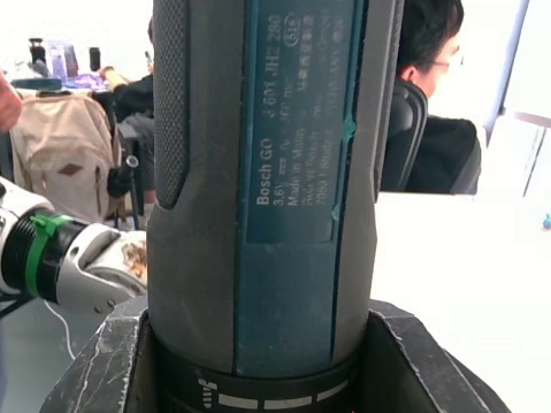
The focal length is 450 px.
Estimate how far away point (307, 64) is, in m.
0.057
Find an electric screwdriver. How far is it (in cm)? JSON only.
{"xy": [274, 75], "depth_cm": 5.7}
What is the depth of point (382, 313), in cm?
7.7
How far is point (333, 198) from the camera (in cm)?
6.2
